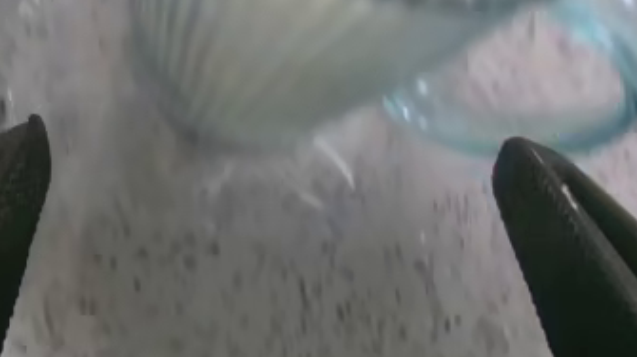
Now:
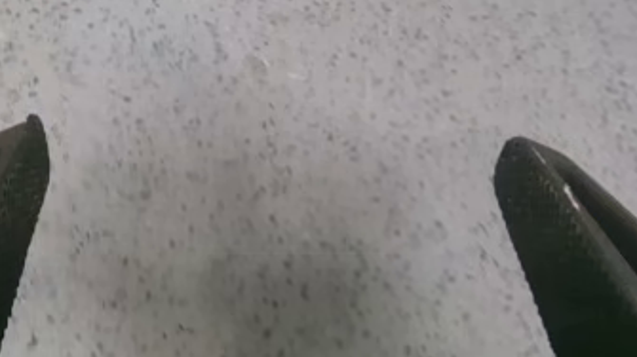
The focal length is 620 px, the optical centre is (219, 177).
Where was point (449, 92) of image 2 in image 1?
out of view
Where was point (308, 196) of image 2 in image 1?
out of view
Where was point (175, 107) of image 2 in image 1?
out of view
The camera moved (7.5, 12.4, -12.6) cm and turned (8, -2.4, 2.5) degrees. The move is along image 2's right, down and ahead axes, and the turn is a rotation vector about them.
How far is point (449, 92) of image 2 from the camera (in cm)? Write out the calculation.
In image 1: out of view, so can't triangulate
Depth by eye ≈ 30.9 cm
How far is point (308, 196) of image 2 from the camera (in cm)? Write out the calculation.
In image 1: out of view, so can't triangulate
Depth by eye ≈ 27.9 cm
